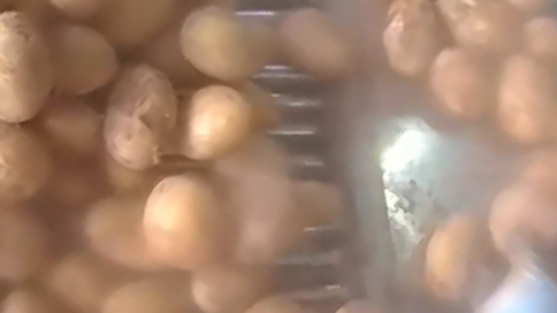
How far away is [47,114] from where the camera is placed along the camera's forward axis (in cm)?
49.2

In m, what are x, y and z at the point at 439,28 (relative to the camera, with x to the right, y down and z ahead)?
(0.154, -0.124, 0.635)

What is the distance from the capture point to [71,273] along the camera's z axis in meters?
0.51

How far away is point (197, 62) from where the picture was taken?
53.5 cm

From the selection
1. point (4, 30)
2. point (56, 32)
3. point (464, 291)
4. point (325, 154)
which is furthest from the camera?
point (325, 154)

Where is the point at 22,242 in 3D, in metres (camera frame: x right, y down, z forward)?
(-0.197, 0.066, 0.496)

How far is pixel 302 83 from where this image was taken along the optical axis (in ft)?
2.10

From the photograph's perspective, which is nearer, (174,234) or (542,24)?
(174,234)

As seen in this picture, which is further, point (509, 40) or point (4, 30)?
point (509, 40)

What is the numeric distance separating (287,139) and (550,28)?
0.29 metres

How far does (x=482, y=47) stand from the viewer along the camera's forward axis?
25.21 inches

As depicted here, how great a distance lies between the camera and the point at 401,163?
625mm

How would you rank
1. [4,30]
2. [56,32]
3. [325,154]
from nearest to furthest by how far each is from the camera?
1. [4,30]
2. [56,32]
3. [325,154]

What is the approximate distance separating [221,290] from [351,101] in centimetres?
23.9

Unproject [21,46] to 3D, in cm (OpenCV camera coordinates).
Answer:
(-18.1, -7.7, 45.2)

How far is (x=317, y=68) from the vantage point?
2.144 ft

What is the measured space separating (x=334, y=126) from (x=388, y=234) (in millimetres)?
116

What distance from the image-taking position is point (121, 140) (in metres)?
0.51

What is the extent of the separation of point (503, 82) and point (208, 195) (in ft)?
1.05

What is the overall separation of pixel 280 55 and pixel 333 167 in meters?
0.12

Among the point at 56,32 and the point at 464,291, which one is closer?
the point at 56,32

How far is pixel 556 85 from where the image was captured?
0.64 meters

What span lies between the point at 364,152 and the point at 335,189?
1.94 inches
